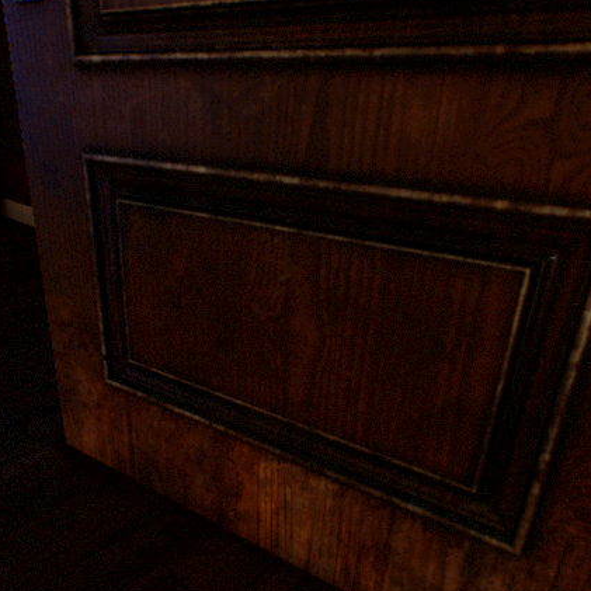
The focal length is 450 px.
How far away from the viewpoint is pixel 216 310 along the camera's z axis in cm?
79

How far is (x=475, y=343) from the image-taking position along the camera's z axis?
565mm

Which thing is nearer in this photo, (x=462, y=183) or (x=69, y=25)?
(x=462, y=183)

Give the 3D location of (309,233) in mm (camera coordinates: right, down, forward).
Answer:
(22, -87, 660)

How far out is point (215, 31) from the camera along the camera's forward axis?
69 cm

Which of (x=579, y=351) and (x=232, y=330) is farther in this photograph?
(x=232, y=330)

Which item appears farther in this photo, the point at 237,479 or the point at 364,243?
the point at 237,479

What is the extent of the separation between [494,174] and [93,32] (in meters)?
0.70

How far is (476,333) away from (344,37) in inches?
16.1

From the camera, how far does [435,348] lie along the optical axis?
0.59 meters

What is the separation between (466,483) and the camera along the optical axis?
61 cm

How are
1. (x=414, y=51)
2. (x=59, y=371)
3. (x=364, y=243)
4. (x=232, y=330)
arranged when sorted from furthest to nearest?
1. (x=59, y=371)
2. (x=232, y=330)
3. (x=364, y=243)
4. (x=414, y=51)

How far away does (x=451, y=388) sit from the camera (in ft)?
1.95

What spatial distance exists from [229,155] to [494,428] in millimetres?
557

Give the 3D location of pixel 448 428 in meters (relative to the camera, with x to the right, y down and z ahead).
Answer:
(0.22, 0.19, 0.61)

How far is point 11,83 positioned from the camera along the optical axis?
341cm

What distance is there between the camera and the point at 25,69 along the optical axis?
36.0 inches

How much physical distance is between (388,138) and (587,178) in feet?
0.77

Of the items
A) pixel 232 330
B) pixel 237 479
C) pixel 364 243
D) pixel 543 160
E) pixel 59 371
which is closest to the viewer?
pixel 543 160

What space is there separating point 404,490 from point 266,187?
0.52m

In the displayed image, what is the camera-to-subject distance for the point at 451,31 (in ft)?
1.71

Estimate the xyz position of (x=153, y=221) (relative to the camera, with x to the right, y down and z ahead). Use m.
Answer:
(-0.25, -0.13, 0.82)

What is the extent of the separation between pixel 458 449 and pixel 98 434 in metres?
0.86
